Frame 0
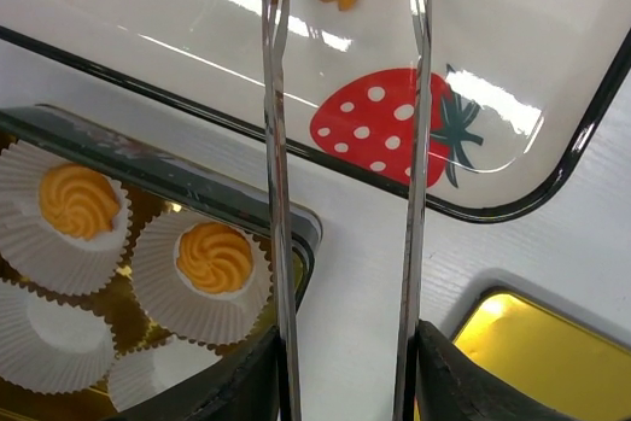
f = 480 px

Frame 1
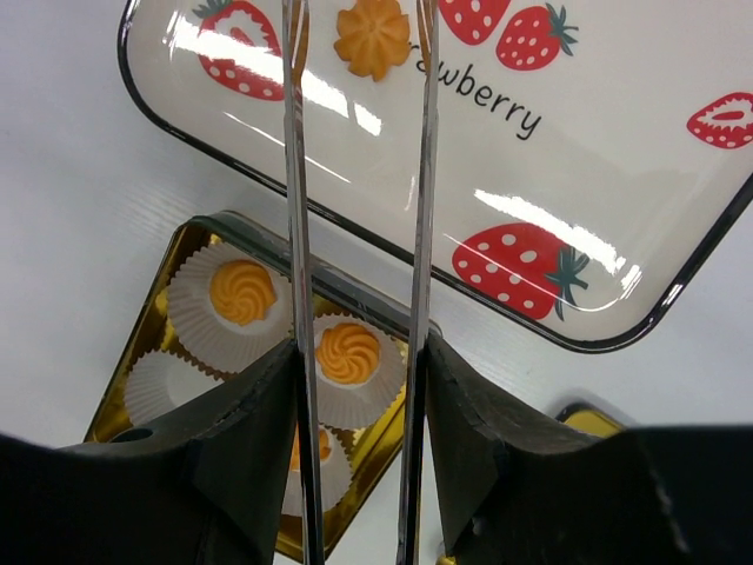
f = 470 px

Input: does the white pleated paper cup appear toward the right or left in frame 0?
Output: left
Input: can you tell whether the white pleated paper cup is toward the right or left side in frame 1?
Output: left
